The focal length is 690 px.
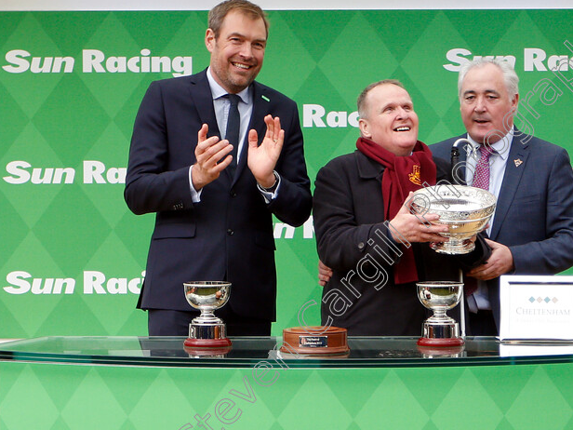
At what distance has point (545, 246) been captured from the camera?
2.87 m

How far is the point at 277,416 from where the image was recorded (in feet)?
6.35

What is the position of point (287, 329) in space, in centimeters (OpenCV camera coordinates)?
(0, 34, 206)

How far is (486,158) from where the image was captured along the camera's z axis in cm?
314

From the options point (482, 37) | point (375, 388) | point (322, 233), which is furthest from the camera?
point (482, 37)

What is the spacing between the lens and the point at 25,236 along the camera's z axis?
3.70 m

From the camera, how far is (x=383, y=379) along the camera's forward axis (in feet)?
6.28

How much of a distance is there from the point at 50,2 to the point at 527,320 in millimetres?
2962

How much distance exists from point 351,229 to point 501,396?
816 mm

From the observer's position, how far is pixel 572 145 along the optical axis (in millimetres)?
3538

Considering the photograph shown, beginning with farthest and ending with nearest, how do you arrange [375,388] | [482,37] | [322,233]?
[482,37], [322,233], [375,388]

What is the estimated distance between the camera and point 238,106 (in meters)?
3.15

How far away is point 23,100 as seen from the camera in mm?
3724

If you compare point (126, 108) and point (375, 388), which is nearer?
point (375, 388)

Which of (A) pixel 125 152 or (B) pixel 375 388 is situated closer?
(B) pixel 375 388

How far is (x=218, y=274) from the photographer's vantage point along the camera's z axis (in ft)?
9.59

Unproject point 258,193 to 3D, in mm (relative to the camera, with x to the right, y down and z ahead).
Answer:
(-123, -95, 3030)

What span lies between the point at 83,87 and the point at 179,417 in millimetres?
2295

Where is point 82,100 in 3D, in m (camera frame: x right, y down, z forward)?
(-1.08, -0.61, 3.71)

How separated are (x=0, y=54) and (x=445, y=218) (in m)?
2.70

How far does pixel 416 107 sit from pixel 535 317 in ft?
5.80

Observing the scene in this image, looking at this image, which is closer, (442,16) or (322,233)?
(322,233)

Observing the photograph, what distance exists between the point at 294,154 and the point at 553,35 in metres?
1.57
